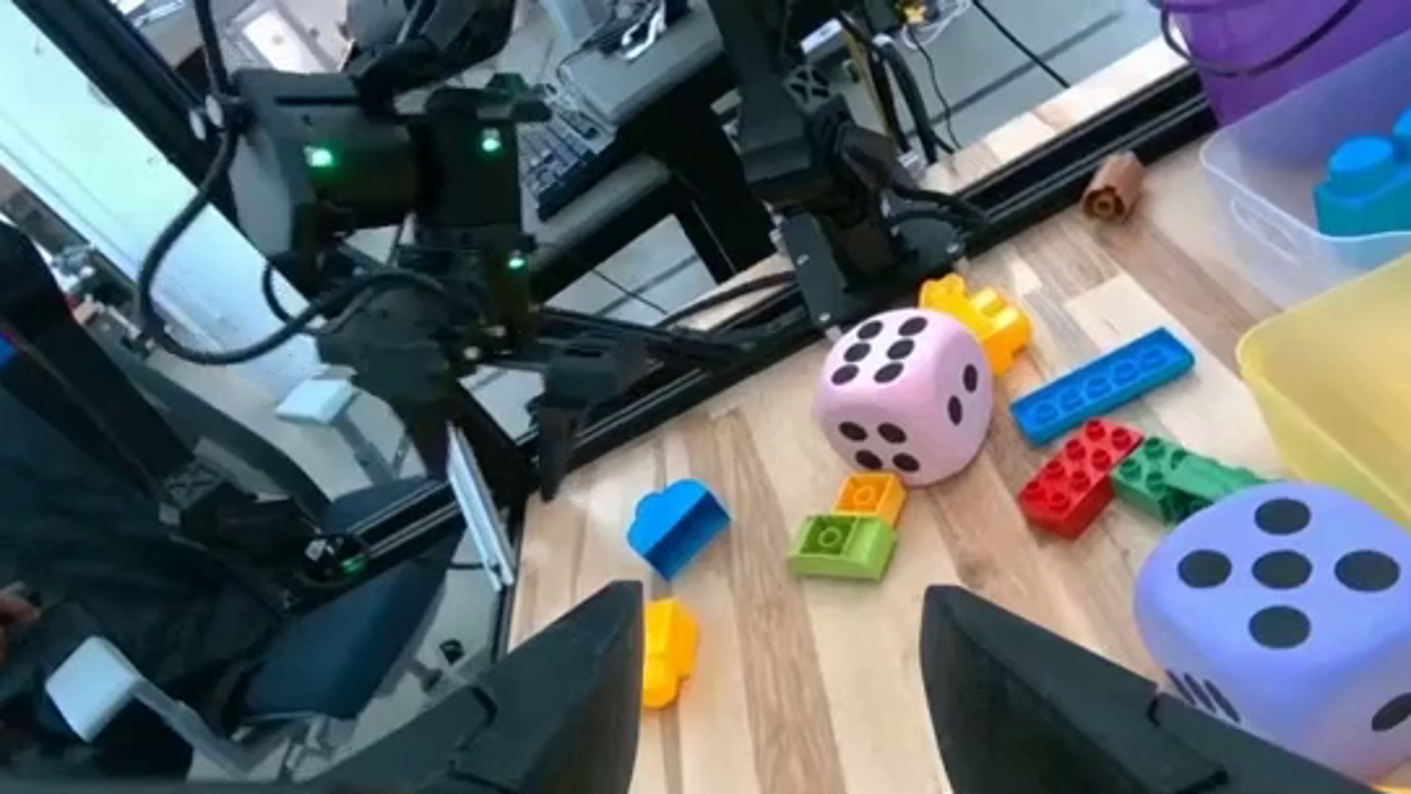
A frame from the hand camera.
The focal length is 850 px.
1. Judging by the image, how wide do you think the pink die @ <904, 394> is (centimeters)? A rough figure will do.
10
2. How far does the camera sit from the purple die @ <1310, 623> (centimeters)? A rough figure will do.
27
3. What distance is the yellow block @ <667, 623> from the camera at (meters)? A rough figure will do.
0.50
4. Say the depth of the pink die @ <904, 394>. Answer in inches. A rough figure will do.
18
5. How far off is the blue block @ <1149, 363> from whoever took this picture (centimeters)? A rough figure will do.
47
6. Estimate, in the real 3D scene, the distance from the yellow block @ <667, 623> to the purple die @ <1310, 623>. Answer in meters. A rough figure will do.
0.32
